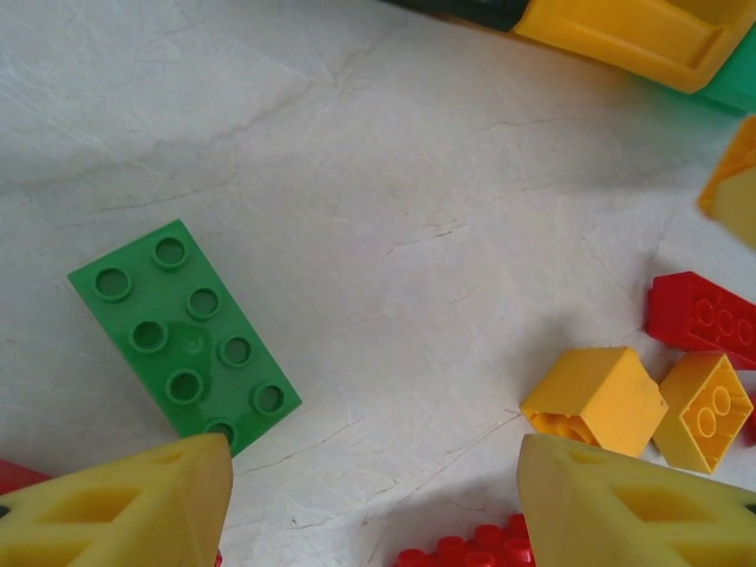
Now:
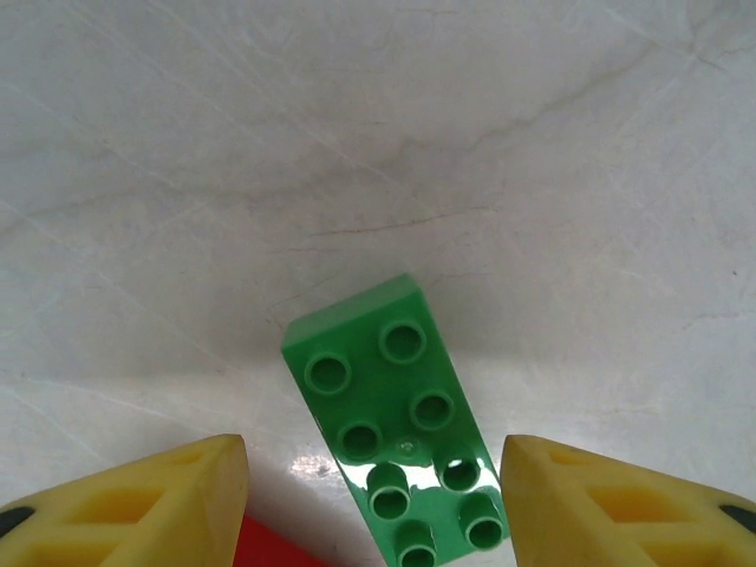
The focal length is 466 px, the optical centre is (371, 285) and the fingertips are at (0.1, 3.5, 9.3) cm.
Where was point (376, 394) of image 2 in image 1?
[158, 301]
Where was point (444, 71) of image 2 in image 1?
[178, 97]
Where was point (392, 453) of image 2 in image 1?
[179, 347]
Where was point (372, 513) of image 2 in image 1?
[170, 395]
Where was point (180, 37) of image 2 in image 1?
out of view
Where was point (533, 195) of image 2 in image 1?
[260, 173]
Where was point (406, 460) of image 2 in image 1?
[193, 352]
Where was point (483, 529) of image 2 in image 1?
[269, 396]
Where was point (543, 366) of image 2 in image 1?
[300, 293]
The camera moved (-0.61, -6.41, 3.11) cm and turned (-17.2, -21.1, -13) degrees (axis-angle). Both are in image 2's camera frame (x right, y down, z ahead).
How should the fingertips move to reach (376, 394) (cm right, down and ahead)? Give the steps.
Match in image 1: (158, 301)
Lens distortion: small
With the camera's turn undone = (158, 301) rotated by (17.2, 21.1, 13) degrees = (355, 135)
Shift in y = 135 − 394 = -259 px
Pixels from centre = 135 − 285 = -150 px
Depth = (focal length × move down − pixels from centre × move ahead) / shift = (466 × (-6.41) − (-150) × 3.11) / (-259) = (-2987.06 − (-466.5)) / (-259) = -2520.56 / (-259) = 9.7 cm
Right of the camera = (x − centre x) × depth / focal length = (376 − 371) × 9.7 / 466 = 0.1 cm
Down from the camera = (y − centre y) × depth / focal length = (394 − 285) × 9.7 / 466 = 2.3 cm
From the fingertips = (right, down, depth) − fingertips = (0.1, 2.3, 9.7) − (0.1, 3.5, 9.3) = (0.0, -1.2, 0.4) cm
Is that point where the fingertips would close? maybe
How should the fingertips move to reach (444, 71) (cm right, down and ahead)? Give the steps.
Match in image 1: (178, 97)
Lens distortion: small
With the camera's turn undone = (178, 97) rotated by (17.2, 21.1, 13) degrees = (410, -99)
Shift in y = -99 − 71 = -170 px
Pixels from centre = -99 − 285 = -384 px
Depth = (focal length × move down − pixels from centre × move ahead) / shift = (466 × (-6.41) − (-384) × 3.11) / (-170) = (-2987.06 − (-1194.24)) / (-170) = -1792.82 / (-170) = 10.5 cm
Right of the camera = (x − centre x) × depth / focal length = (444 − 371) × 10.5 / 466 = 1.6 cm
Down from the camera = (y − centre y) × depth / focal length = (71 − 285) × 10.5 / 466 = -4.8 cm
From the fingertips = (right, down, depth) − fingertips = (1.6, -4.8, 10.5) − (0.1, 3.5, 9.3) = (1.5, -8.3, 1.2) cm
Is that point where the fingertips would close? no
